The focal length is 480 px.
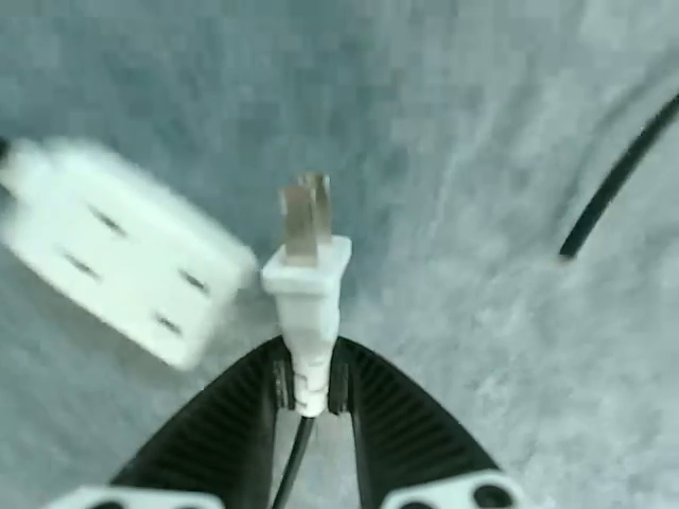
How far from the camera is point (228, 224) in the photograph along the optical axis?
122 mm

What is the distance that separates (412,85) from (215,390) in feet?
0.270

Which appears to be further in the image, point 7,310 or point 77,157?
point 7,310

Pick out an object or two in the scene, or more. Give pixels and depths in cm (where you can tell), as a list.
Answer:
- socket block [116, 249]: 10.5 cm
- black cord [294, 457]
- plug [307, 292]: 9.8 cm

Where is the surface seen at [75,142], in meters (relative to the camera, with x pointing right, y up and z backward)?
(-0.066, 0.027, -0.115)

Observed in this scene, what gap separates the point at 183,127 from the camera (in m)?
0.115

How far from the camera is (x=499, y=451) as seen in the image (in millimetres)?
143

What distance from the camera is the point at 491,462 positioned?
0.082 metres

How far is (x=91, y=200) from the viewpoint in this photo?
0.102 meters

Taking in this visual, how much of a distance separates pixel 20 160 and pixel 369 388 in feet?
0.306

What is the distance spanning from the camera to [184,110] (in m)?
0.114

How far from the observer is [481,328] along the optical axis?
133 mm

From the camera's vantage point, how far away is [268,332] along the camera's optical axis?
0.428 ft

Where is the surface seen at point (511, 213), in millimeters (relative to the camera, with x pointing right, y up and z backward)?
(42, 11, -124)

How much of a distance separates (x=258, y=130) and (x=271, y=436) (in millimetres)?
70

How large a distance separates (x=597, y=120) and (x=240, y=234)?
0.094 m

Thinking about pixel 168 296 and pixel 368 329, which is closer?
pixel 168 296
